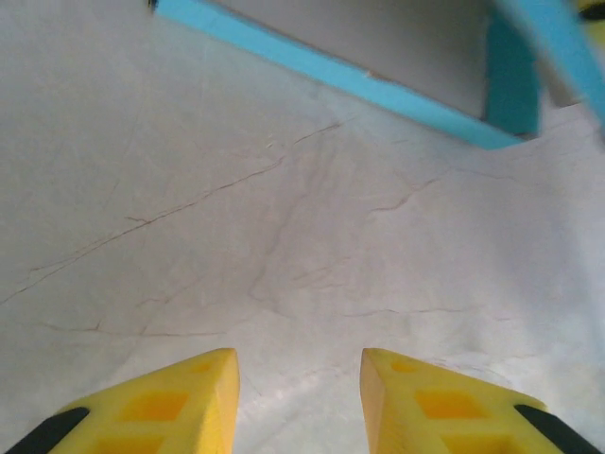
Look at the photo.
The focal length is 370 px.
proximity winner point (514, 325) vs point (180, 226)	point (180, 226)
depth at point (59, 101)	121mm
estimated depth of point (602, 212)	306mm
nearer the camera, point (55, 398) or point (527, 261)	point (55, 398)
